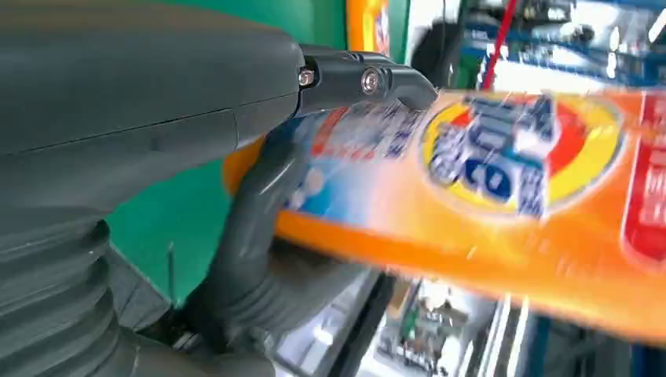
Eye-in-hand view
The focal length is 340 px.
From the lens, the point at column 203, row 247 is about 406 millimetres away.
